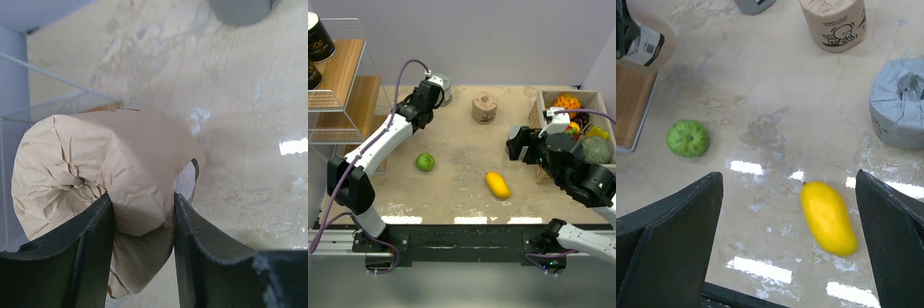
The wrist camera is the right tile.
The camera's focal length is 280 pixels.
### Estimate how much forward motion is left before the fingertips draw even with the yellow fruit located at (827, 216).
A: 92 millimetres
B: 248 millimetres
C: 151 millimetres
A: 92 millimetres

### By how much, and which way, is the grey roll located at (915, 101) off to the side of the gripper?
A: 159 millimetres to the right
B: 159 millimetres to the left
A: 159 millimetres to the right

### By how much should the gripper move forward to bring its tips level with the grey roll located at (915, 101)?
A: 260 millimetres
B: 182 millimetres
B: 182 millimetres

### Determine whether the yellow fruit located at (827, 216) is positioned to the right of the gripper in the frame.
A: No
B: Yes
B: Yes

